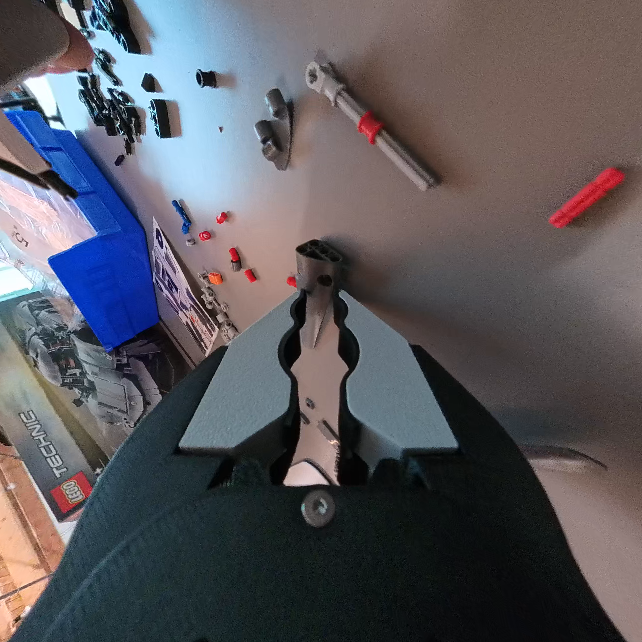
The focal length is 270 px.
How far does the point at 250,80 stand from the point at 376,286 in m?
0.115

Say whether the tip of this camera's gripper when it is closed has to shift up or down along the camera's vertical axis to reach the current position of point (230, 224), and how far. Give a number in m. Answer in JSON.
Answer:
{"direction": "up", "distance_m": 0.056}

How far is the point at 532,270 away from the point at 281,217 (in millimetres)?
124

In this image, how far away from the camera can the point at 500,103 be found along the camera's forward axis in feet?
0.245

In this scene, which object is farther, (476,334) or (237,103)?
(237,103)

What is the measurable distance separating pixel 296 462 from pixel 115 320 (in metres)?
0.369

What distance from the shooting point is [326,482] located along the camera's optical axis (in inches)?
11.72

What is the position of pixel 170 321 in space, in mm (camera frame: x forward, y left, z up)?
(491, 275, -1)

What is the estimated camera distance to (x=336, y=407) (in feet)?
0.702

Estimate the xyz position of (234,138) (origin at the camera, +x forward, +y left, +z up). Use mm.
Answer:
(155, 50, 105)

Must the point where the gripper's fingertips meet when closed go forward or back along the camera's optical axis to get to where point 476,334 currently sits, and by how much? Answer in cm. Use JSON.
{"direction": "back", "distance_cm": 4.3}

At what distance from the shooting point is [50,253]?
0.372 metres

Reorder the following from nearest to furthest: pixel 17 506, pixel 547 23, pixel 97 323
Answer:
pixel 547 23 → pixel 97 323 → pixel 17 506

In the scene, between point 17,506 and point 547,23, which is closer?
point 547,23

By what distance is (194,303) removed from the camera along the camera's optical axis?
1.045ft

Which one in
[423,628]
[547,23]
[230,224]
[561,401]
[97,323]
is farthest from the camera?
[97,323]

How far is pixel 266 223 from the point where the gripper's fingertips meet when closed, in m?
0.060

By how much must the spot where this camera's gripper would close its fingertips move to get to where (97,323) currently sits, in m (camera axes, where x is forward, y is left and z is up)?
(0.265, 0.346, -0.019)

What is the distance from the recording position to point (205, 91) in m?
0.153

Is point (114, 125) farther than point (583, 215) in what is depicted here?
Yes

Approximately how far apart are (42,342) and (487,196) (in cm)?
67.0

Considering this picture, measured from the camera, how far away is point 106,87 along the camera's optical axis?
23.8 centimetres

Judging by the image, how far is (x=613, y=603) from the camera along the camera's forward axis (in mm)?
120

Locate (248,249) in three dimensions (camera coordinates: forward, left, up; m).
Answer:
(0.199, 0.053, 0.053)

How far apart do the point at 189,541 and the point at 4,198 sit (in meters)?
0.527

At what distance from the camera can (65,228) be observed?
33.5 centimetres

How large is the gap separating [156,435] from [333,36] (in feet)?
0.459
